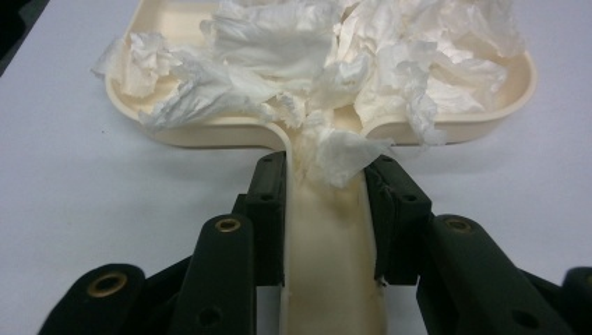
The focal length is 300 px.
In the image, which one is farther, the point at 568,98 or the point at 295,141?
the point at 568,98

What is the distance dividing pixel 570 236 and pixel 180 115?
0.459 ft

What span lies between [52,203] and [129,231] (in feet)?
0.125

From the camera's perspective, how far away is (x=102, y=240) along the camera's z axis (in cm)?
11.5

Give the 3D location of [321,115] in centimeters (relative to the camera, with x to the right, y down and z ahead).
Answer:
(0.9, -1.8, 10.5)

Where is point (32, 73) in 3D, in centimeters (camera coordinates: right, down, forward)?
(-14.3, -5.1, 16.3)

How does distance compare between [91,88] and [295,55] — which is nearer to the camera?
[295,55]

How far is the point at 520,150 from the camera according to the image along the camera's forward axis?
0.408 feet

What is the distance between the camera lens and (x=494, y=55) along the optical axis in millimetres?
123

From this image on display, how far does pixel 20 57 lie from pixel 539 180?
266mm

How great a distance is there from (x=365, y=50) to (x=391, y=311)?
0.327 ft

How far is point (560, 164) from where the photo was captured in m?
0.121

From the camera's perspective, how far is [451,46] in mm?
132

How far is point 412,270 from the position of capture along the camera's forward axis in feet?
0.249

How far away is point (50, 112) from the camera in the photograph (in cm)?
14.9

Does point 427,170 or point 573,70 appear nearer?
point 427,170

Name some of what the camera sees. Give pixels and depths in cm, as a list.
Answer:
- dustpan handle [328,257]: 8.6 cm

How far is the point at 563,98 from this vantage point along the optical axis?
0.137 m
